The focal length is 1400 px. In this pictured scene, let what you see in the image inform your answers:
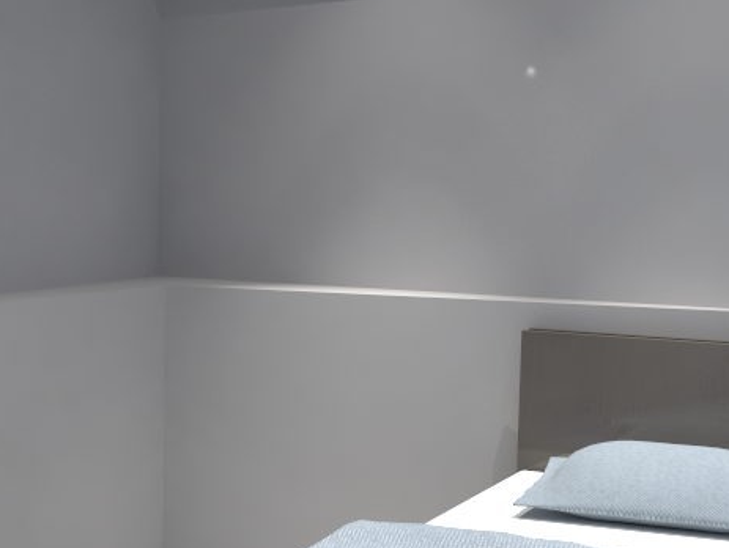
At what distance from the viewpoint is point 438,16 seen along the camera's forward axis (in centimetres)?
441

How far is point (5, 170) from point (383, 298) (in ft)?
3.97

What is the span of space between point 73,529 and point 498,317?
144 cm

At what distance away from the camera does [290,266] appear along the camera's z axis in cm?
472

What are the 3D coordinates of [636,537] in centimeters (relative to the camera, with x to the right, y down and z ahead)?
(65, 63, 335)

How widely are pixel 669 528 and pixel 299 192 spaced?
1.80 metres

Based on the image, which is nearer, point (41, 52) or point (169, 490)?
point (41, 52)

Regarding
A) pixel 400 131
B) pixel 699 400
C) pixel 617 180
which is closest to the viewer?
pixel 699 400

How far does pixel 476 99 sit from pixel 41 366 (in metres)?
1.55

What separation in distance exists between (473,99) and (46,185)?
137cm

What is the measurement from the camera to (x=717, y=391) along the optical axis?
387cm

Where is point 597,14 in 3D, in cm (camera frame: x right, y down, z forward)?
(71, -78, 418)

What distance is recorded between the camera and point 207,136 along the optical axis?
4.83m

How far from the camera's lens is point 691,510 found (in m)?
3.37

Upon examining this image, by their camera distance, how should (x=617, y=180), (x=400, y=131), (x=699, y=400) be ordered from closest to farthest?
(x=699, y=400) → (x=617, y=180) → (x=400, y=131)

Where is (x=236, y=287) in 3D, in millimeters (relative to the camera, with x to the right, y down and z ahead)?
(-414, 42, 4555)

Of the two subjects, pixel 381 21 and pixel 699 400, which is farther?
pixel 381 21

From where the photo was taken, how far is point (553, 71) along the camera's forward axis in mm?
4252

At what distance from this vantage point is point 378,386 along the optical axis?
438 cm

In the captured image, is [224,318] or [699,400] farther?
[224,318]

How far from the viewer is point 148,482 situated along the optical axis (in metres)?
4.60

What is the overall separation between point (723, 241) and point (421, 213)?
3.19 feet

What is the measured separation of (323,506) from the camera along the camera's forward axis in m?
4.47
